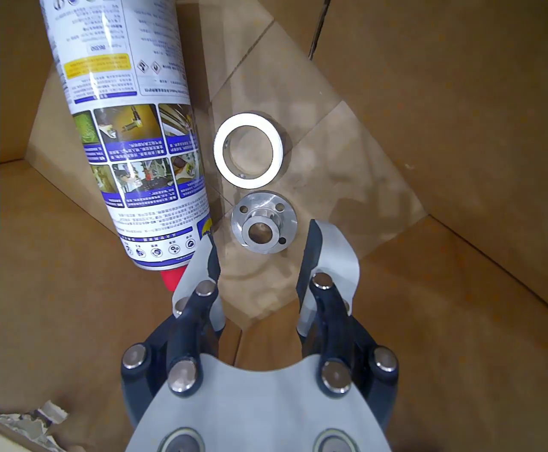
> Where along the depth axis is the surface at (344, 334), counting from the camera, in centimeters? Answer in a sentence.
The surface at (344, 334) is at a depth of 6.6 cm.
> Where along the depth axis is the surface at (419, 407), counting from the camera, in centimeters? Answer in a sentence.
The surface at (419, 407) is at a depth of 9.6 cm.
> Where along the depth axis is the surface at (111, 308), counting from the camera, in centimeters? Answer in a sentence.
The surface at (111, 308) is at a depth of 15.4 cm.
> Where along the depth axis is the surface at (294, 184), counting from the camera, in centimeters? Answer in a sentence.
The surface at (294, 184) is at a depth of 16.3 cm.
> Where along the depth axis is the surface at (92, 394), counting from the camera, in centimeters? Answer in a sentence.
The surface at (92, 394) is at a depth of 12.0 cm.
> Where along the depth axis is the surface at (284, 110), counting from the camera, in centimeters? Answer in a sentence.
The surface at (284, 110) is at a depth of 14.0 cm.
